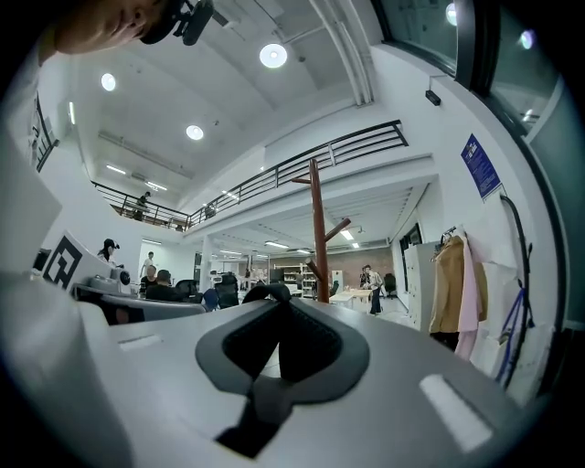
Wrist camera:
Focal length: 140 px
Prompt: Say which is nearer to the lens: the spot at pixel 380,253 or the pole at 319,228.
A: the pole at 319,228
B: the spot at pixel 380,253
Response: A: the pole at 319,228

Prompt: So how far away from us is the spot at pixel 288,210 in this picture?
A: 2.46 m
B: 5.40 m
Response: A: 2.46 m

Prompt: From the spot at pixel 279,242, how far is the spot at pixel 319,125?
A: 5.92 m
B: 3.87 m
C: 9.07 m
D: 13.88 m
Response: B: 3.87 m

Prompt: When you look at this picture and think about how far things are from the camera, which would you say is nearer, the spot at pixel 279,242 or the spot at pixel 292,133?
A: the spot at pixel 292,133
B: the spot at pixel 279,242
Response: A: the spot at pixel 292,133

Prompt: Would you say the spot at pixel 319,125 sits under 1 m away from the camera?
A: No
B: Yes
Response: A: No

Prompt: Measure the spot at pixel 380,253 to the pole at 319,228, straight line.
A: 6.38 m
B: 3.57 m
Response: A: 6.38 m

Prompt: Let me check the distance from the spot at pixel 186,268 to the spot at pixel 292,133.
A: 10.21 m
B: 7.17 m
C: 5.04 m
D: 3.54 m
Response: B: 7.17 m

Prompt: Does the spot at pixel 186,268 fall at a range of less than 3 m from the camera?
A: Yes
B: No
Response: B: No

